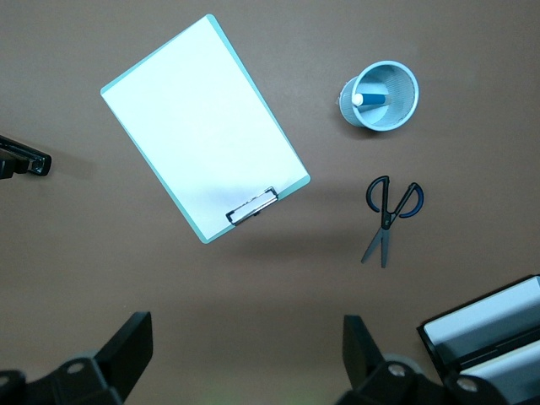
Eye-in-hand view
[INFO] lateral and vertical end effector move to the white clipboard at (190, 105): 4.7 inches to the left and 6.9 inches up
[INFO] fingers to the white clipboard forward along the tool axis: 15.4 inches
